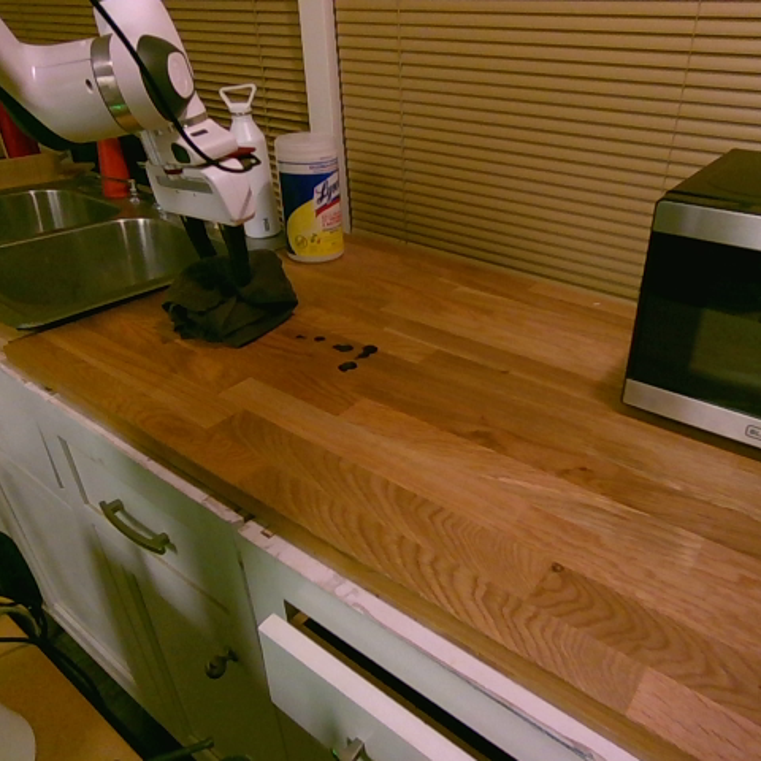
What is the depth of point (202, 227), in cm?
88.6
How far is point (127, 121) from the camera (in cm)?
66.1
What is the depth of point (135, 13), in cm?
67.1
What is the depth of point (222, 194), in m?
0.750
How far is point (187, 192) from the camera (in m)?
0.810
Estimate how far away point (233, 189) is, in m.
0.759
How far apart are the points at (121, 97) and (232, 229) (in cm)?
20.2
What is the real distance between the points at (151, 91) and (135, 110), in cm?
2.8
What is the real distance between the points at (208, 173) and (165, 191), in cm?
15.1
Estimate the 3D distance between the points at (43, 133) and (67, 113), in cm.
3.9
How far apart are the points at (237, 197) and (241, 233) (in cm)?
6.9
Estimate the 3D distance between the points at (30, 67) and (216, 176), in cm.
19.9
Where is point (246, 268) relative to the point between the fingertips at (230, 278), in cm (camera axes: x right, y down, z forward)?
3.6, -0.6, -4.4
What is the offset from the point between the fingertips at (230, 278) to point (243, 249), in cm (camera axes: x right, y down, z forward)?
3.7, -2.8, -6.0
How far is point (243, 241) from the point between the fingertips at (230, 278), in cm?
8.5
